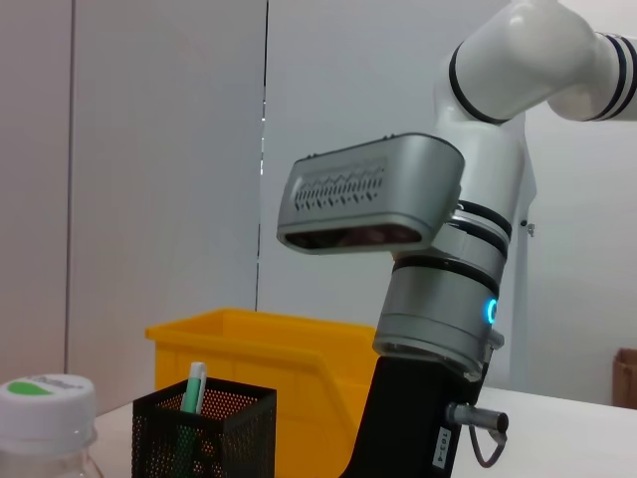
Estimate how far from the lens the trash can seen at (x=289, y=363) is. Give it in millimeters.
515
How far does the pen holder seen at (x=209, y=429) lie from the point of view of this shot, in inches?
14.8
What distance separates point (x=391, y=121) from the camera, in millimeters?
914
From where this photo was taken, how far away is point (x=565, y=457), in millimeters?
608
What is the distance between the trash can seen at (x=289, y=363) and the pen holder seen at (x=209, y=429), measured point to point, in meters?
0.147
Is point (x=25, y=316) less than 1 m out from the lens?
yes
